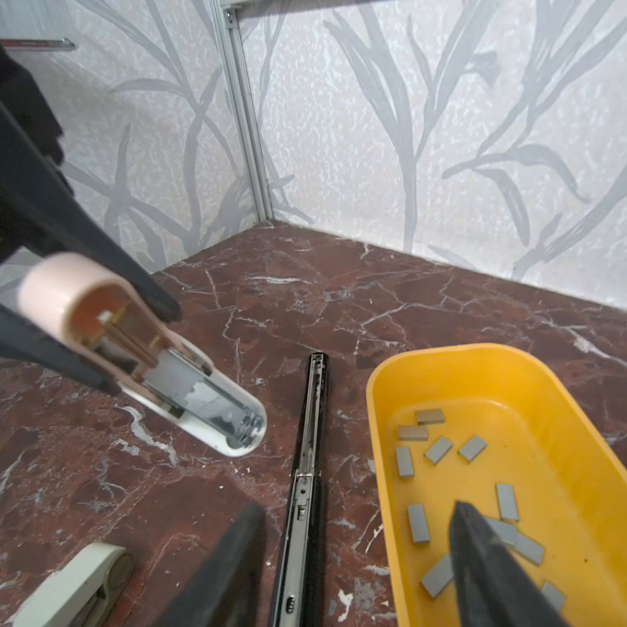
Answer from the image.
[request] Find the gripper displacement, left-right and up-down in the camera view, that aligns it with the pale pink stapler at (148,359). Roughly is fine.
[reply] left 0.07 m, up 0.02 m
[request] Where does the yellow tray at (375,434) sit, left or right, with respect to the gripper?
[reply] right
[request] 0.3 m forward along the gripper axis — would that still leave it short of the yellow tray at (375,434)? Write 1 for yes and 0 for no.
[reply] 0
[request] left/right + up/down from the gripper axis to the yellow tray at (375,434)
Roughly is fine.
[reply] right 0.02 m, down 0.11 m
